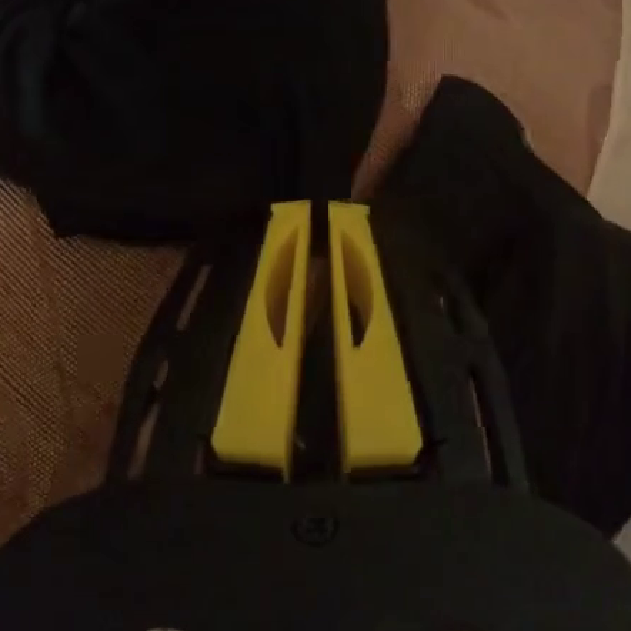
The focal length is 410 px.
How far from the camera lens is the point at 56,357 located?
9.56 inches

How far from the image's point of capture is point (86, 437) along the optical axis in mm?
250

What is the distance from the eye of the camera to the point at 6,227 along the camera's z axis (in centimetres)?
22.8

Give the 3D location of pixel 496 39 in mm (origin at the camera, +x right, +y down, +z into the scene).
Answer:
(171, -243, 291)

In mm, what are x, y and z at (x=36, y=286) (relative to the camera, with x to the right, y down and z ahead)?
(-187, -10, 237)

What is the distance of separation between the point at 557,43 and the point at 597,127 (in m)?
0.098

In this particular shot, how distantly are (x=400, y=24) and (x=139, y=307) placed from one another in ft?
0.978

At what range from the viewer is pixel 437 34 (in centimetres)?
27.7

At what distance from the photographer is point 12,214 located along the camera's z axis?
0.228 m

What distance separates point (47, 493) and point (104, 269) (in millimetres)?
168

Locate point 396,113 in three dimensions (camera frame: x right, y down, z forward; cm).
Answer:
(6.1, -14.7, 27.1)

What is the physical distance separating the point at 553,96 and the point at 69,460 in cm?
50.2

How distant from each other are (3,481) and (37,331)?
11.9 centimetres

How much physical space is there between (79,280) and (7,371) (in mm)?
85

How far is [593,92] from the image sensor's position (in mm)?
323

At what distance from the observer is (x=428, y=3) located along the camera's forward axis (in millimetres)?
275

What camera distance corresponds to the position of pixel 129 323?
252 mm

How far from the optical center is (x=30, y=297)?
236mm
